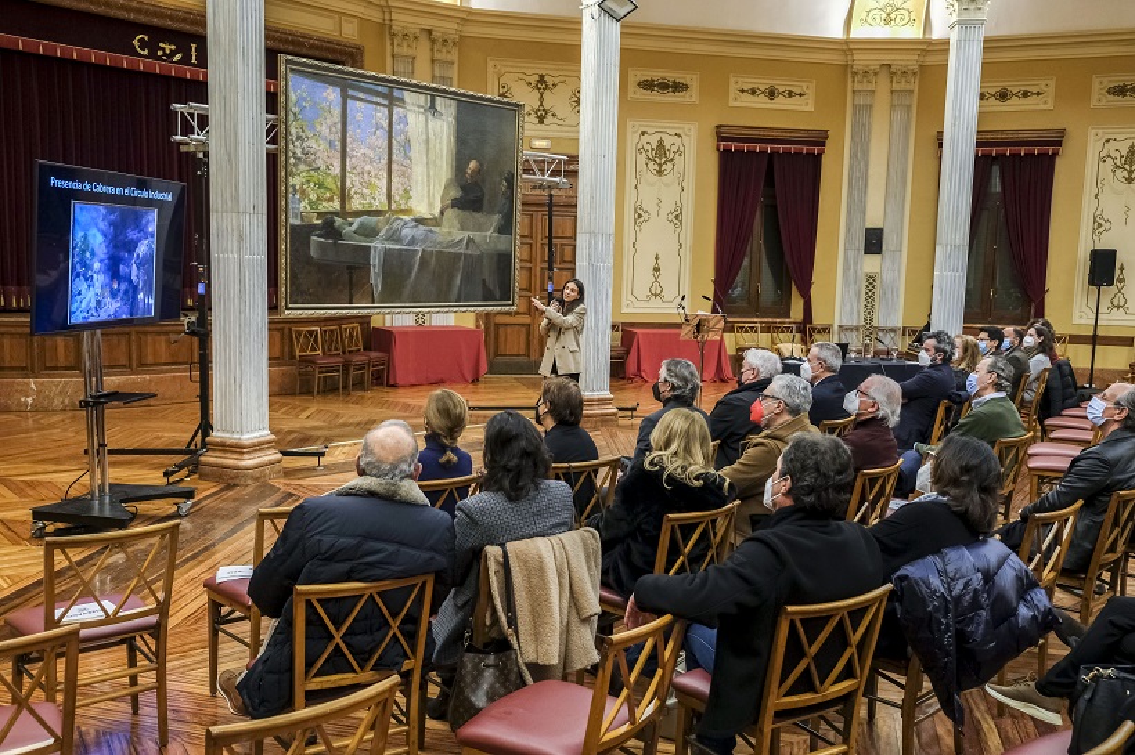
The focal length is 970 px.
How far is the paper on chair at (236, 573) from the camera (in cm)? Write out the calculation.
Opposite edges: (215, 576), (253, 570)
Real size ≈ 14.1 cm
Size in the image = sqrt((253 - 215)^2 + (576 - 570)^2) = 38 px
Distance = focal length * real size / size in the image = 970 * 14.1 / 38 = 359.9 cm
